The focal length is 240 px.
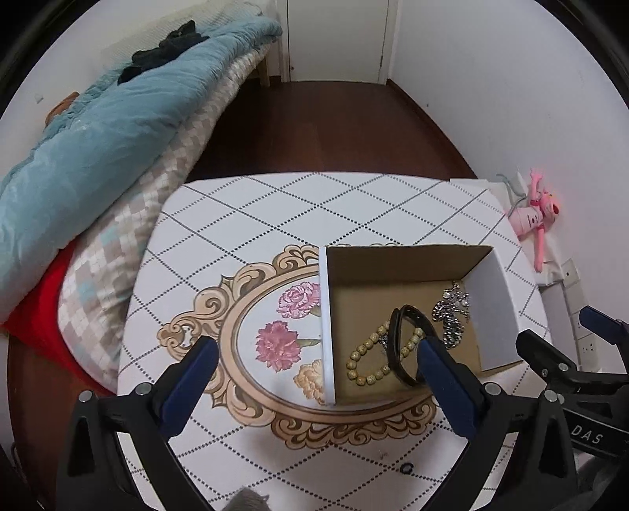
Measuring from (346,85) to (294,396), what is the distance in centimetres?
221.5

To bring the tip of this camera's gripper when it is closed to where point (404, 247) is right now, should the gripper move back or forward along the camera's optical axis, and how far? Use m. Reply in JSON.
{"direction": "forward", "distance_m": 0.060}

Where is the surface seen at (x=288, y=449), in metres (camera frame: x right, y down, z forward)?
(-0.025, 0.164, 0.170)

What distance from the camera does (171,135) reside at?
361mm

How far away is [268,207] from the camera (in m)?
0.302

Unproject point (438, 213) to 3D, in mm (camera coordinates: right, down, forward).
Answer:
(172, -76, 305)

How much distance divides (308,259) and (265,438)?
0.623 ft

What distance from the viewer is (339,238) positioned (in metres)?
0.280

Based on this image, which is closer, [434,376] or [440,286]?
[434,376]

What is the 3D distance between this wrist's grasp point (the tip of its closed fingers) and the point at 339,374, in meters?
0.099

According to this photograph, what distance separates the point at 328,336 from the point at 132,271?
0.308 metres

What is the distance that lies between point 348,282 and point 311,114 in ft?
4.662

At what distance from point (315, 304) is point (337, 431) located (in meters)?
0.127

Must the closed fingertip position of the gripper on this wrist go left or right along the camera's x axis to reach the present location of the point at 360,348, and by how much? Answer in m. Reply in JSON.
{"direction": "right", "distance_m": 0.041}

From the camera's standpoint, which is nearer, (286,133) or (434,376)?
(434,376)

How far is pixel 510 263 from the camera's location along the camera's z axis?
268 millimetres

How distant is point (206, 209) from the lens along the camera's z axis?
0.989 ft

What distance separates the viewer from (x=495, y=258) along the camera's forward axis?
191 mm

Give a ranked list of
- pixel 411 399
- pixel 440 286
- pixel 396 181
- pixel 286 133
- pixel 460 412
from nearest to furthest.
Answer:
1. pixel 460 412
2. pixel 411 399
3. pixel 440 286
4. pixel 396 181
5. pixel 286 133

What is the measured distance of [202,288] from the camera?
24.5 centimetres

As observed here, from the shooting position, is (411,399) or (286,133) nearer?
(411,399)

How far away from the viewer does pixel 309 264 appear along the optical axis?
262mm

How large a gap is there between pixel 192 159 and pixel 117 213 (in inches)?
8.52

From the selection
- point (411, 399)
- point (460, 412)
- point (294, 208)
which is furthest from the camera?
point (294, 208)

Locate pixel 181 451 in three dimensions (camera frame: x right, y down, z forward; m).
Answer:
(-0.134, 0.182, 0.157)

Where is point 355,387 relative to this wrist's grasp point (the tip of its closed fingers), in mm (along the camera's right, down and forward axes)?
(35, 75, 68)

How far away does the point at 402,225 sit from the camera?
292mm
